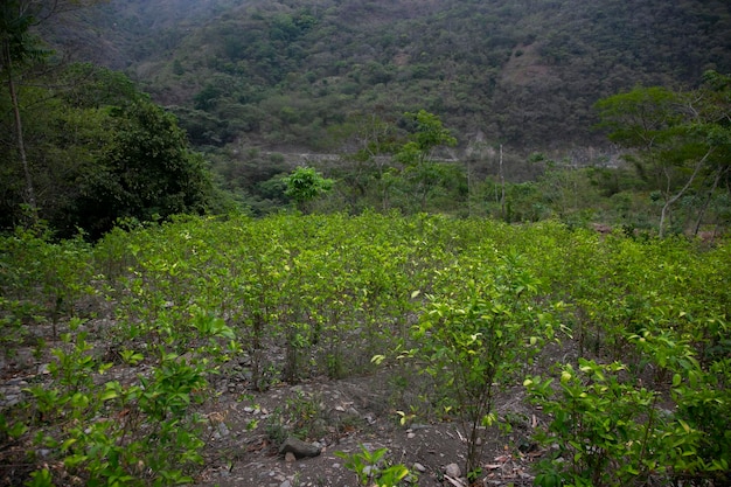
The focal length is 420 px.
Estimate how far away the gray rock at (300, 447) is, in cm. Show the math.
Endpoints: (281, 444), (319, 455)
Physical span ~ 23.8 cm
Span in pixels = sqrt((319 - 281)**2 + (455 - 444)**2) = 40 px
Distance = focal length * physical span / span in pixels = 420 * 23.8 / 40 = 249.9 cm
